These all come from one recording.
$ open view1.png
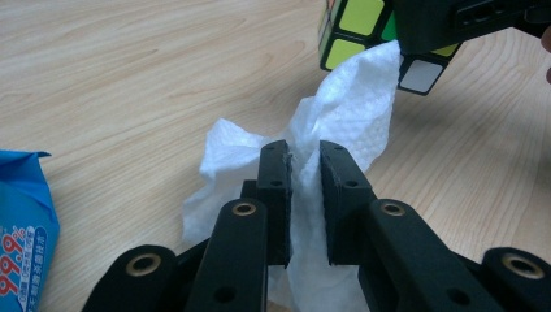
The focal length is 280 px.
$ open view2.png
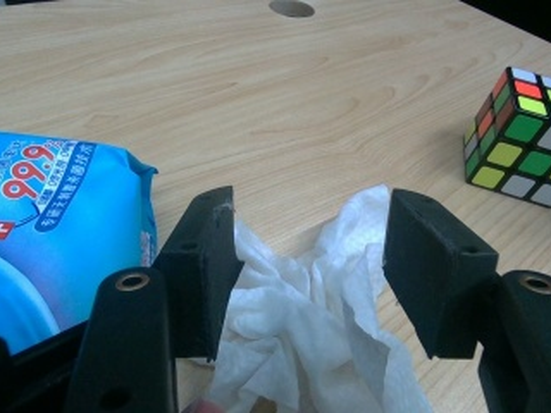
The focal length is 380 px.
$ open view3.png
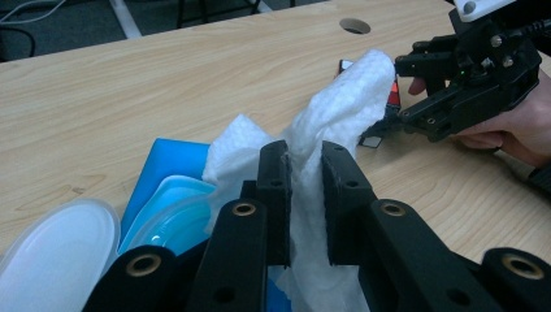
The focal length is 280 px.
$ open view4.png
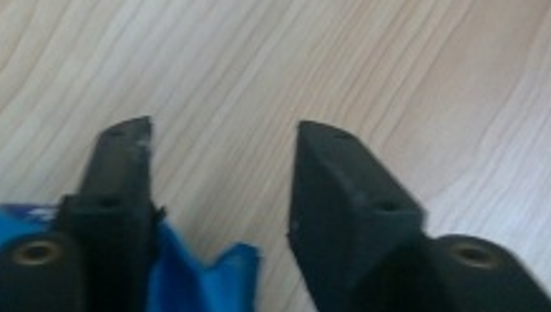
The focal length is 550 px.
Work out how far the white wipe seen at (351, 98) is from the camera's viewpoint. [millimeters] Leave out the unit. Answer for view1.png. 100
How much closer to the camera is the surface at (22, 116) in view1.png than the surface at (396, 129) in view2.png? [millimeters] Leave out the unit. 102
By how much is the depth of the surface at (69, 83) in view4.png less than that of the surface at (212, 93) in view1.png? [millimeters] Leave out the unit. 51
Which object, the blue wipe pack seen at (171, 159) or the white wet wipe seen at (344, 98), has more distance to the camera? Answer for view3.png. blue wipe pack
